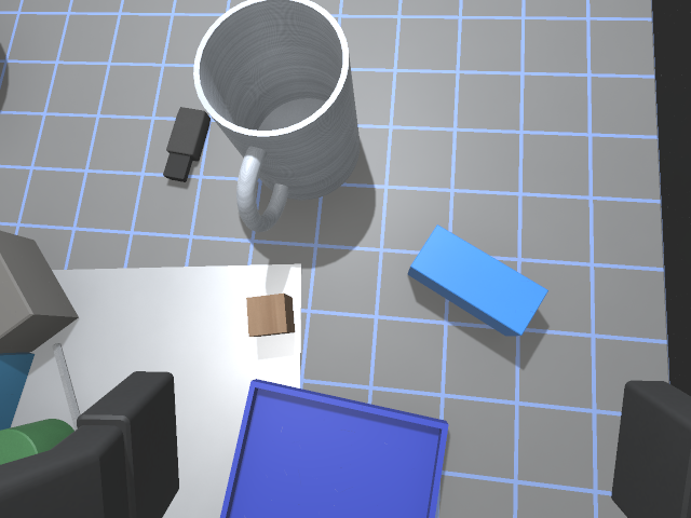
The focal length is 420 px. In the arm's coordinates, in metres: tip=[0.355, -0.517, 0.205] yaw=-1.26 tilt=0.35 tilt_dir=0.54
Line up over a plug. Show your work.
Plug: pixel (186, 142)
Where the gripper would land: (388, 370)
Offset right in the picture ≈ -0.140 m
Offset up in the picture ≈ 0.153 m
Picture right, in the arm's axes = (cos(yaw), sin(yaw)) = (cos(-1.26), sin(-1.26)) = (0.306, -0.952)
Picture up, in the arm's axes = (-sin(yaw), cos(yaw)) = (0.952, 0.306)
Move = offset right × picture right + offset up × picture up = -0.140 × (0.306, -0.952) + 0.153 × (0.952, 0.306) = (0.103, 0.180) m
Target = tip + move = (0.355, -0.517) + (0.103, 0.180) = (0.458, -0.337) m
Length of the move = √(0.103² + 0.180²) = 0.207 m
Lined up before the move (within 0.02 m)? 0.207 ≥ 0.02, so no
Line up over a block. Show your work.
Block: pixel (477, 283)
Where the gripper would land: (388, 370)
Offset right in the picture ≈ 0.051 m
Offset up in the picture ≈ 0.052 m
Picture right, in the arm's axes = (cos(yaw), sin(yaw)) = (cos(-1.26), sin(-1.26)) = (0.306, -0.952)
Picture up, in the arm's axes = (-sin(yaw), cos(yaw)) = (0.952, 0.306)
Move = offset right × picture right + offset up × picture up = 0.051 × (0.306, -0.952) + 0.052 × (0.952, 0.306) = (0.065, -0.033) m
Target = tip + move = (0.355, -0.517) + (0.065, -0.033) = (0.420, -0.550) m
Length of the move = √(0.065² + (-0.033)²) = 0.073 m
Lined up before the move (within 0.02 m)? 0.073 ≥ 0.02, so no
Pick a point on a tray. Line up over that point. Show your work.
Tray: pixel (332, 458)
Where the gripper would land: (388, 370)
Offset right in the picture ≈ -0.034 m
Offset up in the picture ≈ -0.052 m
Picture right, in the arm's axes = (cos(yaw), sin(yaw)) = (cos(-1.26), sin(-1.26)) = (0.306, -0.952)
Picture up, in the arm's axes = (-sin(yaw), cos(yaw)) = (0.952, 0.306)
Move = offset right × picture right + offset up × picture up = -0.034 × (0.306, -0.952) + (-0.052) × (0.952, 0.306) = (-0.060, 0.016) m
Target = tip + move = (0.355, -0.517) + (-0.060, 0.016) = (0.295, -0.501) m
Length of the move = √((-0.060)² + 0.016²) = 0.062 m
Lined up before the move (within 0.02 m)? 0.062 ≥ 0.02, so no
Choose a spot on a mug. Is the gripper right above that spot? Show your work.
Mug: pixel (278, 89)
Where the gripper would land: (388, 370)
Offset right in the picture ≈ -0.074 m
Offset up in the picture ≈ 0.185 m
Picture right, in the arm's axes = (cos(yaw), sin(yaw)) = (cos(-1.26), sin(-1.26)) = (0.306, -0.952)
Picture up, in the arm's axes = (-sin(yaw), cos(yaw)) = (0.952, 0.306)
Move = offset right × picture right + offset up × picture up = -0.074 × (0.306, -0.952) + 0.185 × (0.952, 0.306) = (0.153, 0.127) m
Target = tip + move = (0.355, -0.517) + (0.153, 0.127) = (0.508, -0.390) m
Length of the move = √(0.153² + 0.127²) = 0.199 m
Lined up (within 0.02 m)? 0.199 ≥ 0.02, so no
